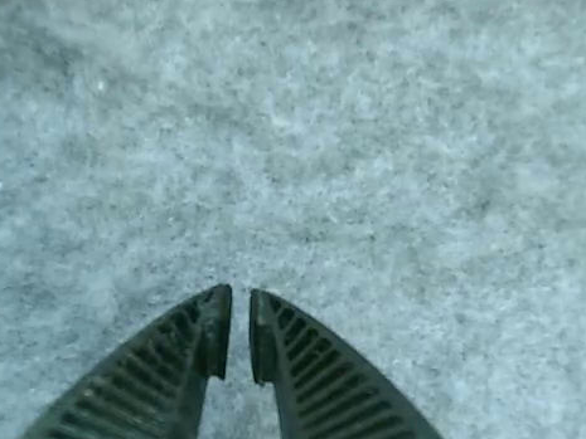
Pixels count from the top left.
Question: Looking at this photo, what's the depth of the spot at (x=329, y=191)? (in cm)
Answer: 13.8 centimetres

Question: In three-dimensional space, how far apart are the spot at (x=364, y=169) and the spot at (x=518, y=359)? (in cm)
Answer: 5.7 centimetres

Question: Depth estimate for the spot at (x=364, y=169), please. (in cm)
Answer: 13.9 centimetres

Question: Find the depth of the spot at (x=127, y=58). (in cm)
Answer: 14.1 centimetres

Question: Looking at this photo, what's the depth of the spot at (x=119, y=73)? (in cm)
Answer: 14.0 centimetres

